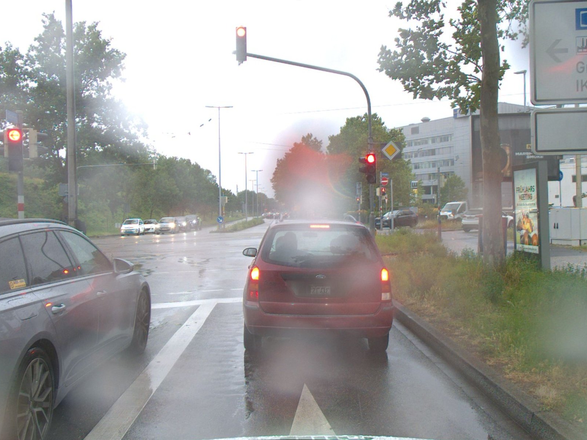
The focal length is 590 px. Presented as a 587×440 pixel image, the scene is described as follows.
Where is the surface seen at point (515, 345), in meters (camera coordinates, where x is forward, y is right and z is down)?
(6.99, 2.62, 1.41)

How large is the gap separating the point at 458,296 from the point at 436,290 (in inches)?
15.2

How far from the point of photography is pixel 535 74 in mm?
6735

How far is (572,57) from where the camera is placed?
22.0ft

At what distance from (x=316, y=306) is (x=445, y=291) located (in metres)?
3.77

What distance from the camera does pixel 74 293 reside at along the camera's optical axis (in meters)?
4.52

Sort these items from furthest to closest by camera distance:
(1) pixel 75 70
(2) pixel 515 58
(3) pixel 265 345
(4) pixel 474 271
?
(1) pixel 75 70 > (4) pixel 474 271 > (2) pixel 515 58 > (3) pixel 265 345

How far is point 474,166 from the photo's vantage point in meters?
7.14

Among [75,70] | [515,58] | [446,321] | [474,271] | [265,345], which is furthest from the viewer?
[75,70]

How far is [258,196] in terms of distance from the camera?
20.0 ft

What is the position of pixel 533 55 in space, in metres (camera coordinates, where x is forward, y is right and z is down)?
(6.87, 2.79, -1.82)

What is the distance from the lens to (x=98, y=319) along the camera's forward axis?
4.92 m

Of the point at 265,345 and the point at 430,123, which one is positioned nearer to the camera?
the point at 265,345

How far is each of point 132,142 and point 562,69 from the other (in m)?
62.6

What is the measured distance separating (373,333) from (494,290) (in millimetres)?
3312

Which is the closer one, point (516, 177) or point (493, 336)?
point (493, 336)

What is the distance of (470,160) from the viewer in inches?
278

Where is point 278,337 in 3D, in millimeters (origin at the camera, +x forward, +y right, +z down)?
(6152, -156, 1163)

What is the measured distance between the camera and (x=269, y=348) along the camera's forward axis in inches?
234

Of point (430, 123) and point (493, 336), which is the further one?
point (430, 123)

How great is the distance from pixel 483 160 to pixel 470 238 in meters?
0.91

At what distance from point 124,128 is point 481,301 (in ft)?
198

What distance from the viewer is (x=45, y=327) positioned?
22.6 feet
